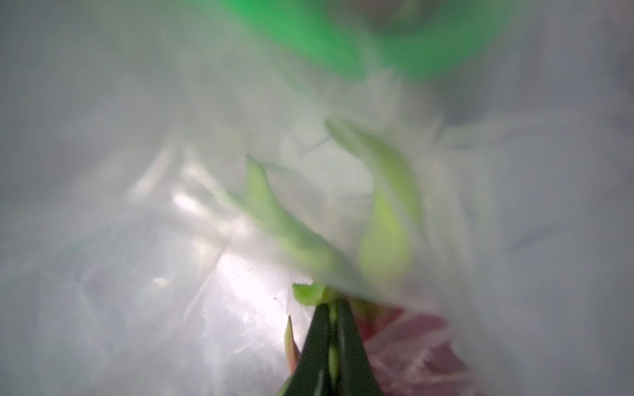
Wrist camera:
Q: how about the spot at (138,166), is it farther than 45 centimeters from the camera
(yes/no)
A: No
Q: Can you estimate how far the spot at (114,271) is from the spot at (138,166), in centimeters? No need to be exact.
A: It's about 9 centimeters.
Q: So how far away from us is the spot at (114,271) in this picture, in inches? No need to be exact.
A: About 8 inches from the camera.
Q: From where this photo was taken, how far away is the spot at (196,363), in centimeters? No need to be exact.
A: It's about 20 centimeters away.
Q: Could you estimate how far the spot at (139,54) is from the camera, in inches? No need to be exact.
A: Around 8 inches.
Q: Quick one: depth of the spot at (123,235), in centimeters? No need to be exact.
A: The camera is 20 centimeters from the spot at (123,235).
